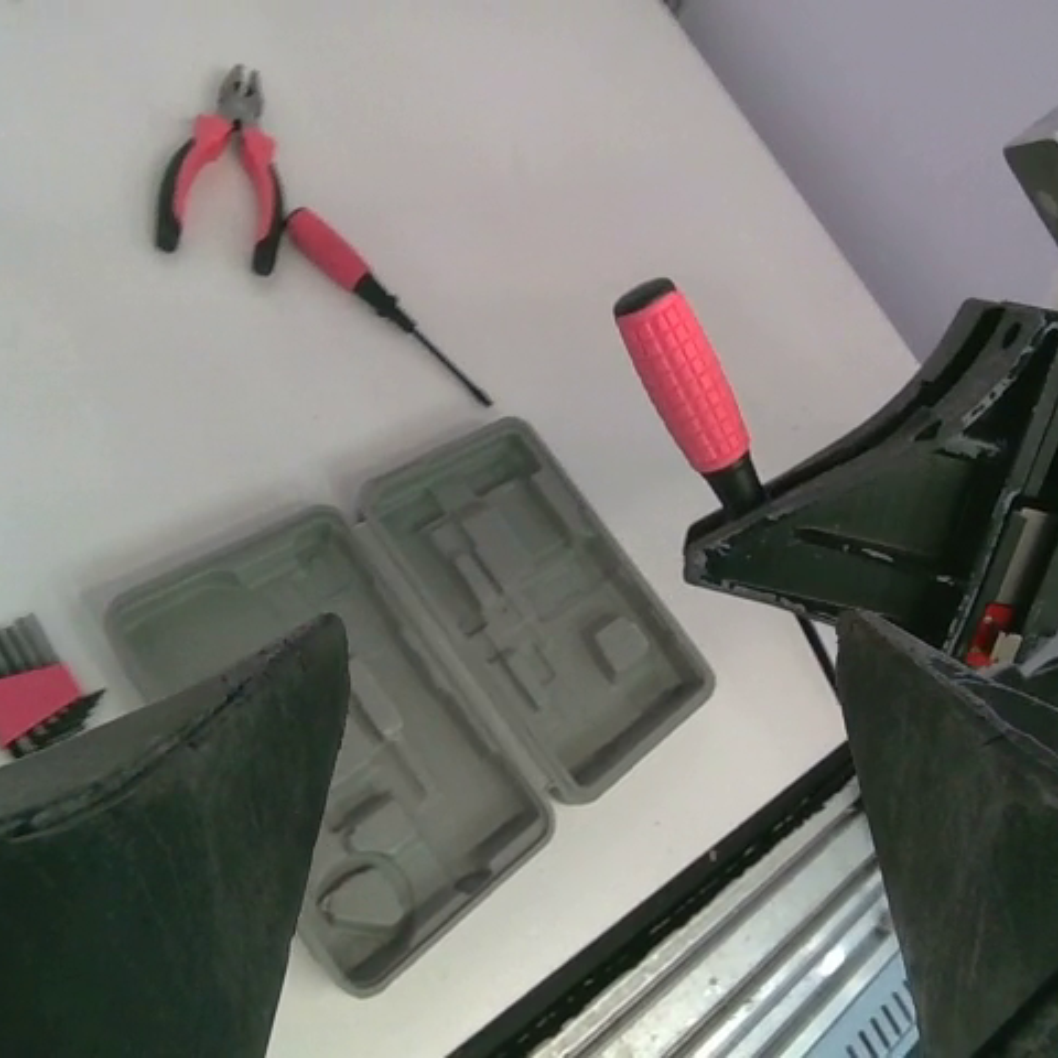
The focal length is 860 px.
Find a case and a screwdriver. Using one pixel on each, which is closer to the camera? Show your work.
Case: pixel (521, 666), depth ≈ 45.3 cm
Screwdriver: pixel (320, 243), depth ≈ 51.2 cm
Depths: 45.3 < 51.2
Answer: case
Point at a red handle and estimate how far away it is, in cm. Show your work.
Pixel: (673, 353)
Edge pixels: (638, 286), (727, 465)
Apparent size = √((727 − 638)² + (465 − 286)²) = 200 px
Physical size ≈ 5.7 cm
Depth = focal length × physical size / apparent size = 860 × 5.7 / 200 = 24.5 cm
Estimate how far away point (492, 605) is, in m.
0.461
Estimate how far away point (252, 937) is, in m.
0.107
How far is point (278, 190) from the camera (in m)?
0.516
